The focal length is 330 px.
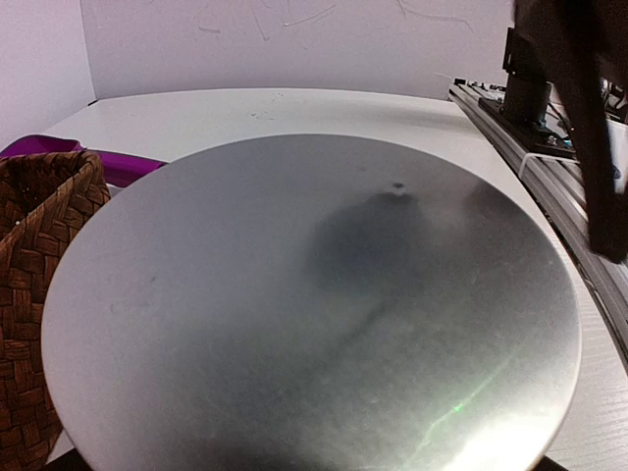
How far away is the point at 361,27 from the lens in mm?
491

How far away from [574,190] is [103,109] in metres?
0.697

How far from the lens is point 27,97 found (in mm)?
427

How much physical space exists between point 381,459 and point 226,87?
649mm

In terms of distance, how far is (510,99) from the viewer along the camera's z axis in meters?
0.351

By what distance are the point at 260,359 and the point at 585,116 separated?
106 millimetres

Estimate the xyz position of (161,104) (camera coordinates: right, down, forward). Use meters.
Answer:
(-0.237, -0.208, 0.493)

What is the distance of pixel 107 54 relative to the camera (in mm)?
557

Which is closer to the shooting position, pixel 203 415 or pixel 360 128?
pixel 203 415

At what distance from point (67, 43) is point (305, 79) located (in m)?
0.504

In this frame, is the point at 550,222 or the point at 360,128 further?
the point at 360,128

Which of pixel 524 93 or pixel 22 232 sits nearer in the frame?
pixel 22 232

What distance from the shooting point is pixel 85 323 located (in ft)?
0.119

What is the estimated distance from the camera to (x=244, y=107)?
0.444 meters

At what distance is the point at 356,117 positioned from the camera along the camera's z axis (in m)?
0.397

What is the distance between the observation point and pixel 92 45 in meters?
0.546

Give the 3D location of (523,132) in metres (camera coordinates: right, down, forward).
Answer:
(0.258, -0.114, 0.322)

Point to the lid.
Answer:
(314, 314)
